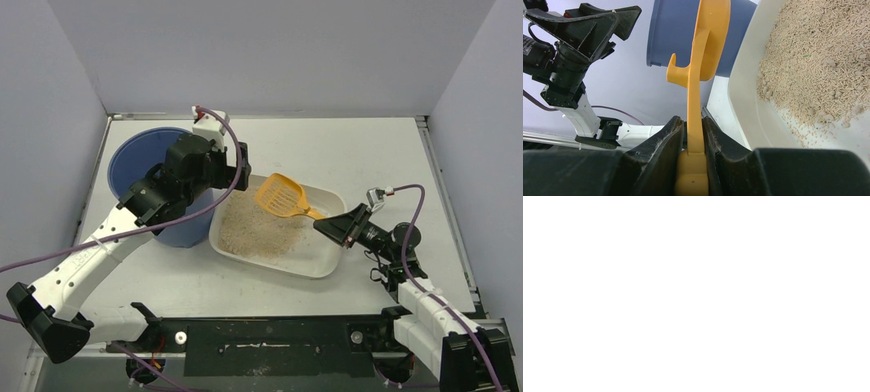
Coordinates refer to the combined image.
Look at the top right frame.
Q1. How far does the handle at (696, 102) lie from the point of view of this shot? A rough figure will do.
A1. 0.12m.

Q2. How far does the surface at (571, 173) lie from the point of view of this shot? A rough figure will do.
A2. 0.03m.

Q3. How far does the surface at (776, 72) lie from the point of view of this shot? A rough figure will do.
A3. 0.36m.

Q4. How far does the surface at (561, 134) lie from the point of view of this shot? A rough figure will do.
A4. 0.83m.

